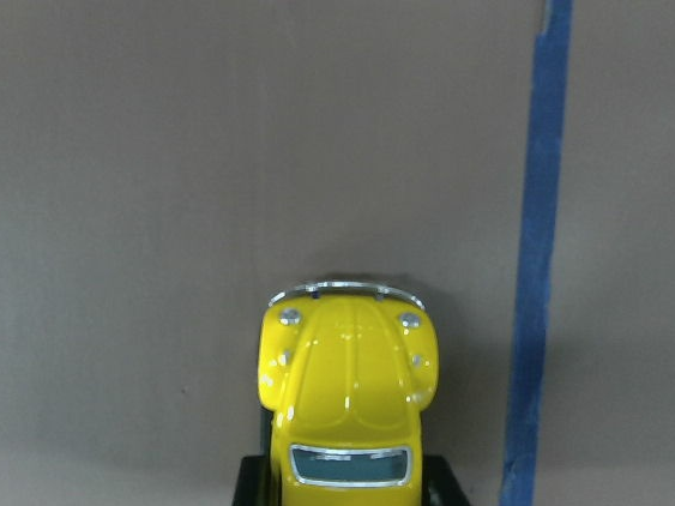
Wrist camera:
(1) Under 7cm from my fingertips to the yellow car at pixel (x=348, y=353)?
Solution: yes
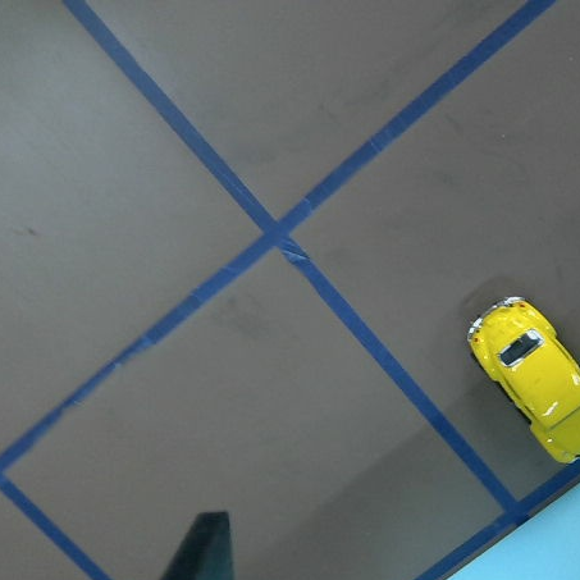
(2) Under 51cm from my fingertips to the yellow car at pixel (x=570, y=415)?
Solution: yes
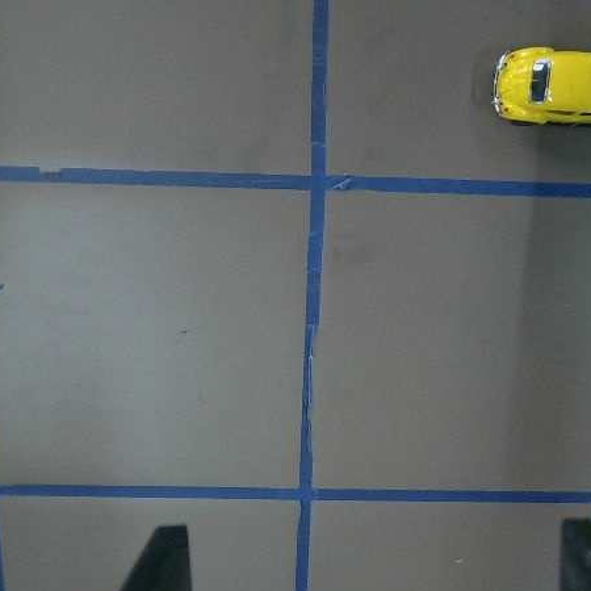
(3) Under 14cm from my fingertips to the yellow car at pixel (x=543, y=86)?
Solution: no
